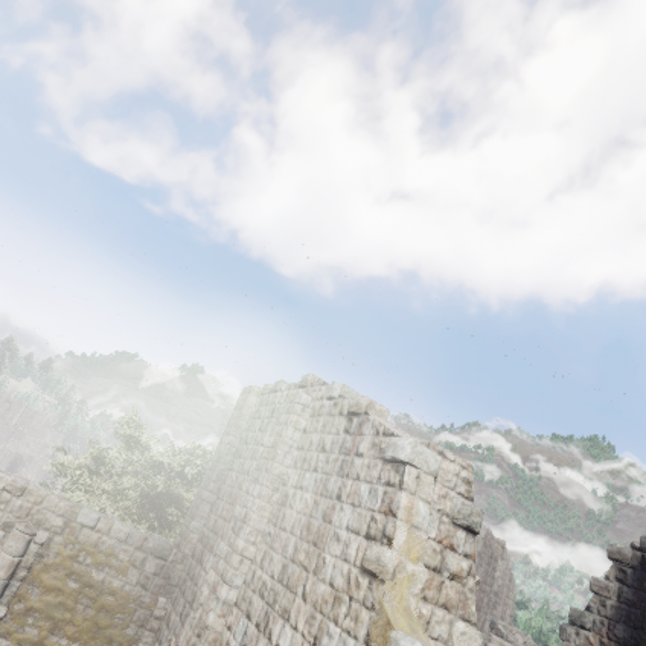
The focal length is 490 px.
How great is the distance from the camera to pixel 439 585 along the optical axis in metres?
8.95

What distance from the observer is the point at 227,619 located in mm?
11563

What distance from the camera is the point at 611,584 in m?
14.5

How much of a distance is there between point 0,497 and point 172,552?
5562 millimetres

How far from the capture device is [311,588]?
9441mm

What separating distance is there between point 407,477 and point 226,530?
7.79 metres

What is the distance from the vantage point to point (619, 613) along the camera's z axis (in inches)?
552

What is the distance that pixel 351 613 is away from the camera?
26.9ft

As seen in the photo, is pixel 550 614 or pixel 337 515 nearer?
pixel 337 515

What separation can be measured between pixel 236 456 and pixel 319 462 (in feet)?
20.2

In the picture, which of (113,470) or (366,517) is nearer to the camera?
(366,517)

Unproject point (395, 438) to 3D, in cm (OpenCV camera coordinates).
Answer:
(133, 223, 955)

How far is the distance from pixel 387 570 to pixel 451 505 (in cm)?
207

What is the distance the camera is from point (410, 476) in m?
8.91

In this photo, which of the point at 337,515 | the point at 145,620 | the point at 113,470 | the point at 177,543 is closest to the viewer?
the point at 337,515

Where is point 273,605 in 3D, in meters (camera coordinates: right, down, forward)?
(-1.08, 5.86, 10.24)

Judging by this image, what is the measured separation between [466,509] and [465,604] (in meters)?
1.58

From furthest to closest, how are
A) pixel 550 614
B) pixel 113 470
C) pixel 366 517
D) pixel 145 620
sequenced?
pixel 550 614 > pixel 113 470 > pixel 145 620 > pixel 366 517

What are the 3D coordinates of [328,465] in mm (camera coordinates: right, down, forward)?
(60, 3283, 11265)

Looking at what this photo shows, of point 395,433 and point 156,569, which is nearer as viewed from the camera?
point 395,433

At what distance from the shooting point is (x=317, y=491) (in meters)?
11.1

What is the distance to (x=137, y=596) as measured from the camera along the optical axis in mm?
15325

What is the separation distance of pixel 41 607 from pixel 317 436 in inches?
391
